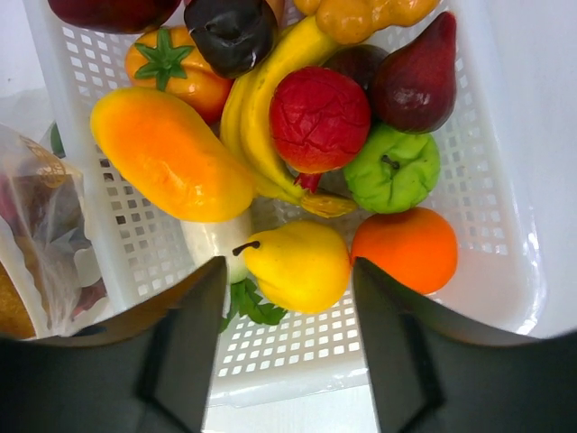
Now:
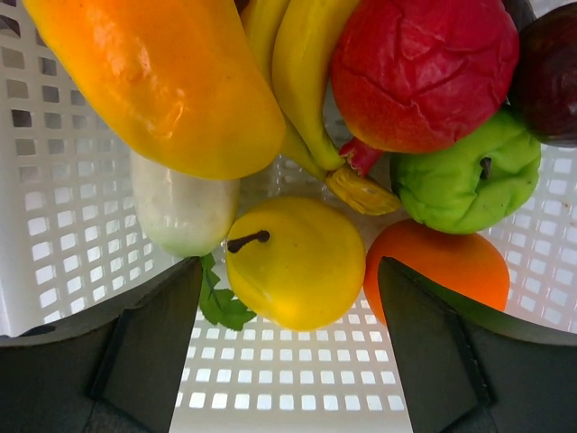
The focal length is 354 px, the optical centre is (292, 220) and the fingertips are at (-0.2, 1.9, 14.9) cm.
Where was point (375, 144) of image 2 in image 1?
[307, 171]
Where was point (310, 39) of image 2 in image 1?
[253, 129]
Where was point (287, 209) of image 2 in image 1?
[280, 229]
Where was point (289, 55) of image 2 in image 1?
[247, 140]
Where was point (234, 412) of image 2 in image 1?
[275, 368]
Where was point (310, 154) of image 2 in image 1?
[286, 191]
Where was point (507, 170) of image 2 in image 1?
[407, 158]
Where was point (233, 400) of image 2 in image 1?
[273, 362]
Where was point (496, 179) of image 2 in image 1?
[403, 166]
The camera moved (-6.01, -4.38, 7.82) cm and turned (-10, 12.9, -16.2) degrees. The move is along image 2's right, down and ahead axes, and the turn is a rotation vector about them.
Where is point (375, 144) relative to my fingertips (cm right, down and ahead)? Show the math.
Match in image 1: (307, 171)
Lens distortion: small
Without the rotation = (307, 171) rotated by (10, -12.9, 16.2) degrees = (249, 100)
Disparity in x = 249 - 375 = -126 px
Pixels from centre = 249 - 292 = -43 px
Depth = (focal length × move right - pixels from centre × move ahead) / disparity = (354 × (-6.01) - (-43) × 7.82) / (-126) = (-2127.54 - (-336.26)) / (-126) = -1791.28 / (-126) = 14.2 cm
Right of the camera = (x - centre x) × depth / focal length = (375 - 292) × 14.2 / 354 = 3.3 cm
Down from the camera = (y - centre y) × depth / focal length = (144 - 220) × 14.2 / 354 = -3.0 cm
From the fingertips = (right, down, depth) - fingertips = (3.3, -3.0, 14.2) - (-0.2, 1.9, 14.9) = (3.5, -4.9, -0.7) cm
Between the fingers? no
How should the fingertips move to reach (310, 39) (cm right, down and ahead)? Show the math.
Match in image 1: (253, 129)
Lens distortion: small
Without the rotation = (253, 129) rotated by (10, -12.9, 16.2) degrees = (204, 34)
Disparity in x = 204 - 310 = -106 px
Pixels from centre = 204 - 292 = -88 px
Depth = (focal length × move right - pixels from centre × move ahead) / disparity = (354 × (-6.01) - (-88) × 7.82) / (-106) = (-2127.54 - (-688.16)) / (-106) = -1439.38 / (-106) = 13.6 cm
Right of the camera = (x - centre x) × depth / focal length = (310 - 292) × 13.6 / 354 = 0.7 cm
Down from the camera = (y - centre y) × depth / focal length = (39 - 220) × 13.6 / 354 = -7.0 cm
From the fingertips = (right, down, depth) - fingertips = (0.7, -7.0, 13.6) - (-0.2, 1.9, 14.9) = (0.9, -8.9, -1.3) cm
Between the fingers? no
